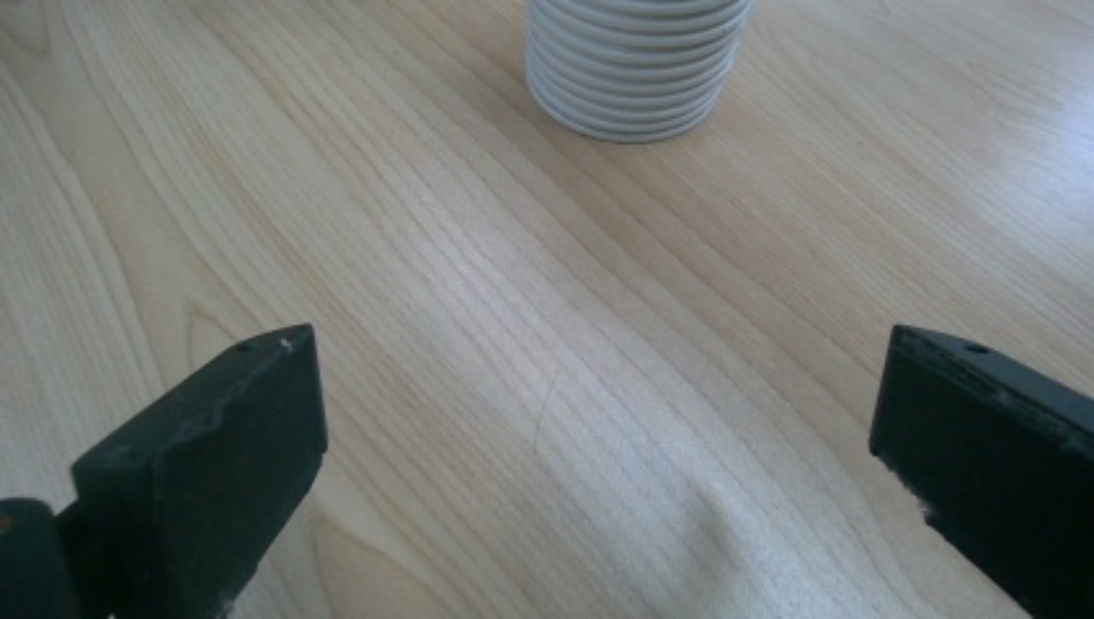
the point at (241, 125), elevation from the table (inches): 0.0
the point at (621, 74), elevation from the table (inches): 1.1
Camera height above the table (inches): 5.5
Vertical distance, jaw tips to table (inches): 1.5
